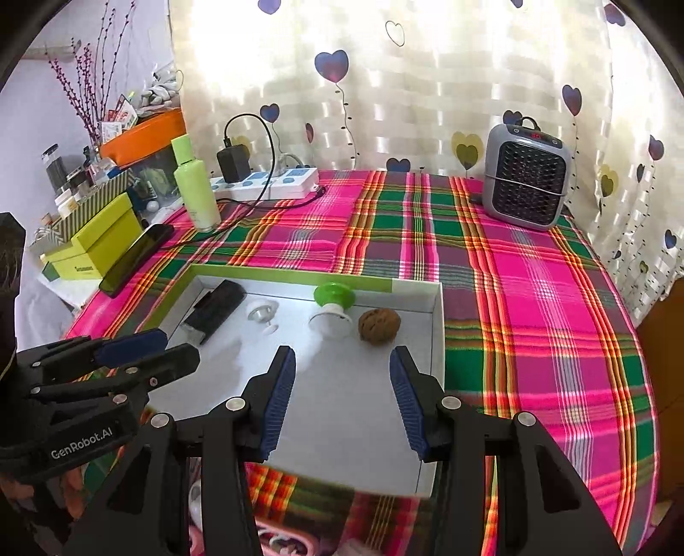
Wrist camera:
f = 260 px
Tell me the distance from the viewpoint to the spot at pixel (189, 115).
Answer:
Approximately 41.4 centimetres.
Tell me the distance from the viewpoint to the spot at pixel (204, 249).
Answer:
Approximately 32.5 centimetres.
Tell me the distance from the viewpoint to the spot at pixel (366, 260).
Answer:
Approximately 26.5 centimetres.
